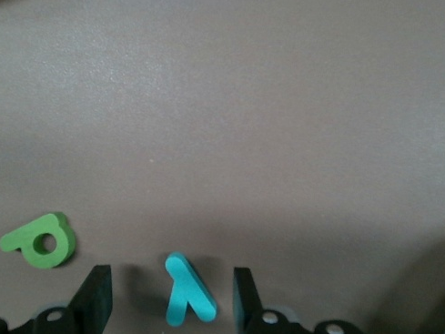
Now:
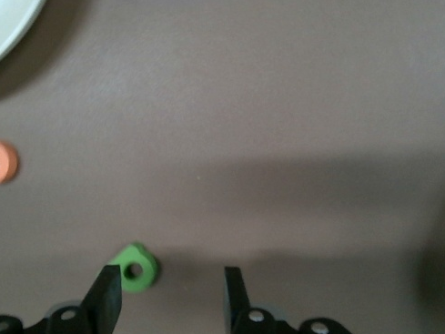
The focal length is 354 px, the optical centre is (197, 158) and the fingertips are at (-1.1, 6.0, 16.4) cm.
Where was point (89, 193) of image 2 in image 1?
[25, 142]
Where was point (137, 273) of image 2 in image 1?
[49, 248]
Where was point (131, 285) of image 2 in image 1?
[39, 258]
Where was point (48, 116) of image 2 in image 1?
[7, 44]
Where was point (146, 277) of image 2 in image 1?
[58, 253]
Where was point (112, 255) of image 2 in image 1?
[29, 219]
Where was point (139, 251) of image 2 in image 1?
[59, 224]
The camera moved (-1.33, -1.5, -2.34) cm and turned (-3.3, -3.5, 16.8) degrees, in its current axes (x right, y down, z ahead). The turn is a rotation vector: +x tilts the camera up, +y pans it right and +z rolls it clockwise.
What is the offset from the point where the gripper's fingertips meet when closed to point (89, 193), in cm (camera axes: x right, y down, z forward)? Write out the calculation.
Same point in image 1: (25, 142)
Lens distortion: small
With the camera's turn undone = (25, 142) rotated by (3.3, 3.5, -16.8) degrees = (50, 169)
Parallax in x = 50 - 89 = -39 px
Pixels from centre = 50 - 197 = -147 px
Depth = (focal length * move right - pixels from centre * move ahead) / parallax = (354 * (-1.33) - (-147) * (-2.34)) / (-39) = (-470.82 - 343.98) / (-39) = -814.8 / (-39) = 20.9 cm
Right of the camera = (x - centre x) * depth / focal length = (89 - 197) * 20.9 / 354 = -6.4 cm
Down from the camera = (y - centre y) * depth / focal length = (193 - 158) * 20.9 / 354 = 2.1 cm
From the fingertips = (right, down, depth) - fingertips = (-6.4, 2.1, 20.9) - (-1.1, 6.0, 16.4) = (-5.3, -3.9, 4.5) cm
Between the fingers? no
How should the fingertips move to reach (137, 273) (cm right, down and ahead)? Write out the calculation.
Same point in image 1: (49, 248)
Lens distortion: small
With the camera's turn undone = (49, 248) rotated by (3.3, 3.5, -16.8) degrees = (104, 259)
Parallax in x = 104 - 137 = -33 px
Pixels from centre = 104 - 197 = -93 px
Depth = (focal length * move right - pixels from centre * move ahead) / parallax = (354 * (-1.33) - (-93) * (-2.34)) / (-33) = (-470.82 - 217.62) / (-33) = -688.44 / (-33) = 20.9 cm
Right of the camera = (x - centre x) * depth / focal length = (137 - 197) * 20.9 / 354 = -3.5 cm
Down from the camera = (y - centre y) * depth / focal length = (273 - 158) * 20.9 / 354 = 6.8 cm
From the fingertips = (right, down, depth) - fingertips = (-3.5, 6.8, 20.9) - (-1.1, 6.0, 16.4) = (-2.4, 0.8, 4.5) cm
Between the fingers? no
